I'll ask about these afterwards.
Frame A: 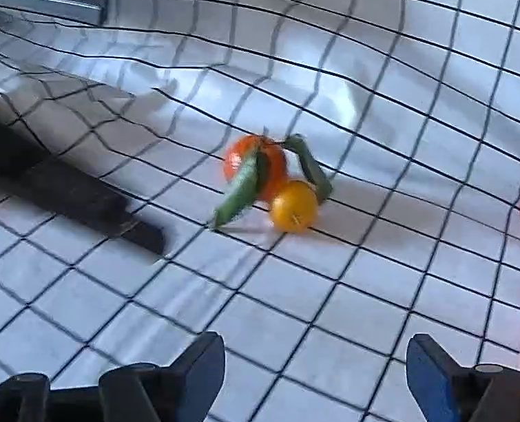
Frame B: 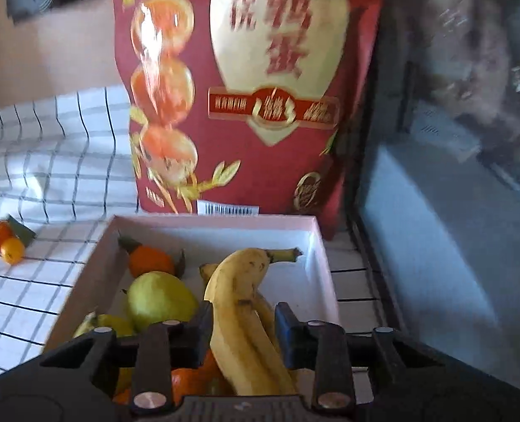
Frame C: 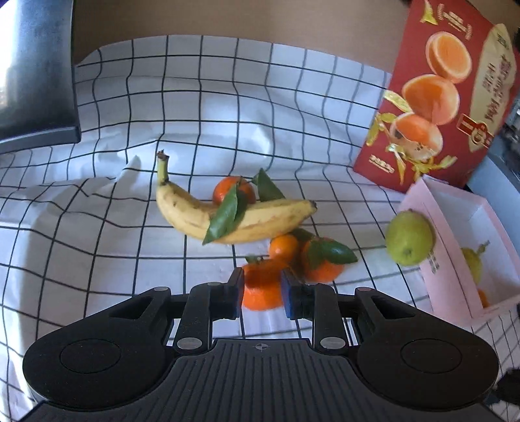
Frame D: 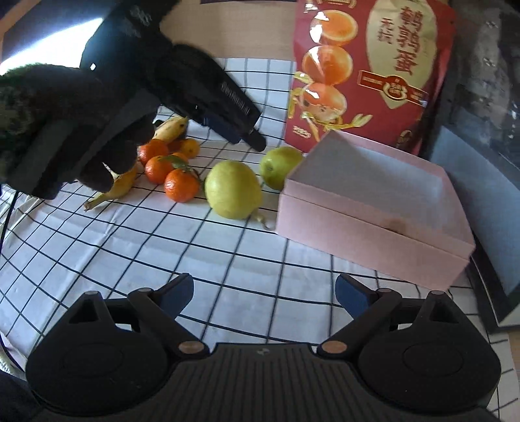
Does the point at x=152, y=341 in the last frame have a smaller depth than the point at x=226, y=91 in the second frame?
Yes
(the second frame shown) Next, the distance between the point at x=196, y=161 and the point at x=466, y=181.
Approximately 263 mm
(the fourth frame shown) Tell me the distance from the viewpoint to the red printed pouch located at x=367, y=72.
Approximately 301 mm
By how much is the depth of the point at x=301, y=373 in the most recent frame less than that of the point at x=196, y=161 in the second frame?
259 mm
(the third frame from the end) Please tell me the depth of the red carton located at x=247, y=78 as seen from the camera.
Approximately 258 mm
